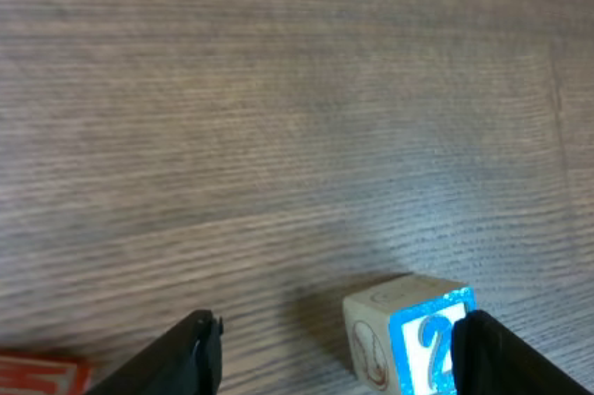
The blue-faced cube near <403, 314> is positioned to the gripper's right.
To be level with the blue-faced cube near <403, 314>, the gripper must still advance 1 in.
